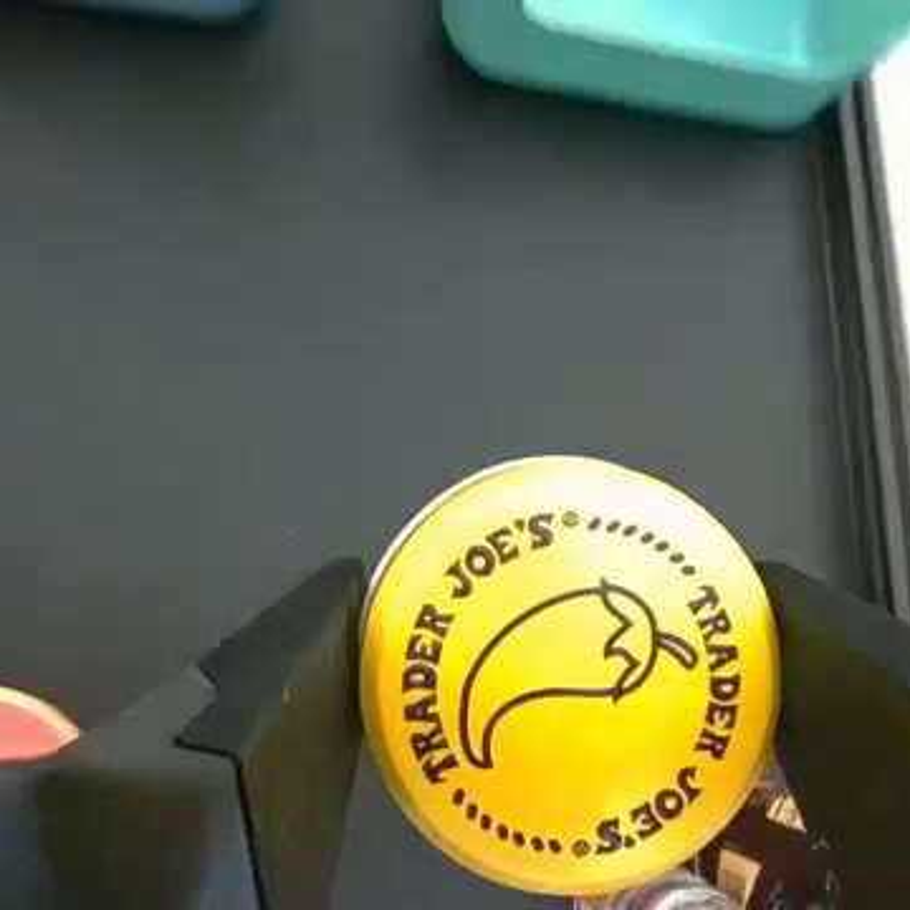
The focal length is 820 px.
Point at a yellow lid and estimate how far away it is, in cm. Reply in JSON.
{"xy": [570, 668], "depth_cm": 8.9}
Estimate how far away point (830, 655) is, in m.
0.082
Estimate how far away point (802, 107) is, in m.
0.360
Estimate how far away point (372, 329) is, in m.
0.312
